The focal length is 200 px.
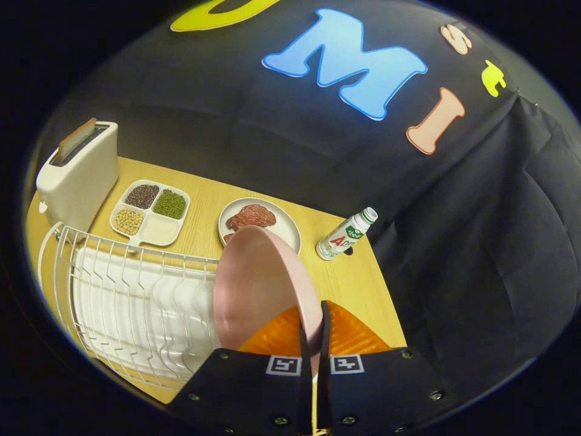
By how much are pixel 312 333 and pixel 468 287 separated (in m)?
0.86

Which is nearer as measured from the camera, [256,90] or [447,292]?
[256,90]

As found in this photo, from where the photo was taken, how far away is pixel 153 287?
25.2 centimetres

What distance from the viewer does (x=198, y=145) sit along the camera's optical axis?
0.45 m

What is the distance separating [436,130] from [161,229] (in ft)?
2.72

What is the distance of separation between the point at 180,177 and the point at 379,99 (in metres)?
0.58

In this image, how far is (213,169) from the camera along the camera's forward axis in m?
0.52

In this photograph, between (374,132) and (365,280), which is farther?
(365,280)

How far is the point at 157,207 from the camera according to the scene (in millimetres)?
360

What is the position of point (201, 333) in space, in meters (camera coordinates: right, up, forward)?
(-0.149, -0.204, 0.241)

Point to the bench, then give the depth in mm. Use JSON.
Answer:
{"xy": [347, 278], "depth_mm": 505}

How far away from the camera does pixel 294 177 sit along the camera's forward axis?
58.2 centimetres

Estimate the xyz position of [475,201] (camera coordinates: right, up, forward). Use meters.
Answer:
(0.768, 0.091, 0.561)

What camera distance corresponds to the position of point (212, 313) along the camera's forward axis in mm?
274

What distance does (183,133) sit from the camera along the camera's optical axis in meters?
0.42

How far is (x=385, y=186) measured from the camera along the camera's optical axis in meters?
0.66

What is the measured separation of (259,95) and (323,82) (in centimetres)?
15.5

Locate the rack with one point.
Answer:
(129, 303)

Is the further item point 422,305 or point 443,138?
point 422,305
